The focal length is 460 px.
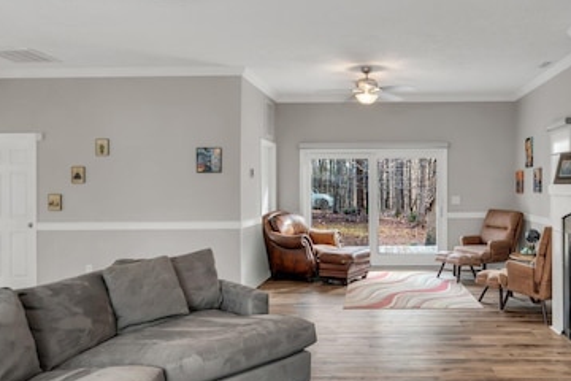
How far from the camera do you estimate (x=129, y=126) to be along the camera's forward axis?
6.00 metres

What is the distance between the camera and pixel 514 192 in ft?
22.3

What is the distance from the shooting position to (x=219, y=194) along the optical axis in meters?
5.79

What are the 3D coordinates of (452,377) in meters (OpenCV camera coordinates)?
(1.20, 1.34, 3.09)

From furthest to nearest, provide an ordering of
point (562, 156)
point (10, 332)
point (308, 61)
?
point (308, 61)
point (562, 156)
point (10, 332)

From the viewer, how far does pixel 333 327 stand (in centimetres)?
440

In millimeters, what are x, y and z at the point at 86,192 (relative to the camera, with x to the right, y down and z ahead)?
(-2349, 34, 6111)

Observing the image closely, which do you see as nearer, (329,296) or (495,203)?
(329,296)

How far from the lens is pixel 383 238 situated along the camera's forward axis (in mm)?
7446

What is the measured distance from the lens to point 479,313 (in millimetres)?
4545

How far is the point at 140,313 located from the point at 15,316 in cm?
83

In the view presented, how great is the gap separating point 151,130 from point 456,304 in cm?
418

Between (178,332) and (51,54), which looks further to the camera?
(51,54)

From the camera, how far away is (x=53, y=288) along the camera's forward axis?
9.60 ft

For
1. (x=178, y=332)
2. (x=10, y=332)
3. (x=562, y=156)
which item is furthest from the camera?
(x=562, y=156)

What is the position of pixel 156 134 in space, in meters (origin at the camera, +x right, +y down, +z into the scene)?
(-1.51, -0.68, 5.94)

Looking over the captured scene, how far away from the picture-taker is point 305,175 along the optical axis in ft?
24.9

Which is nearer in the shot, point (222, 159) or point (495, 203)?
point (222, 159)

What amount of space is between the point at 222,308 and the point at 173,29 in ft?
8.37

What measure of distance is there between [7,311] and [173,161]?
353 centimetres

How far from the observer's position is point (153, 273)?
341cm

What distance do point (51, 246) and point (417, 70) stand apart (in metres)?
5.00

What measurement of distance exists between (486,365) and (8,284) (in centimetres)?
578
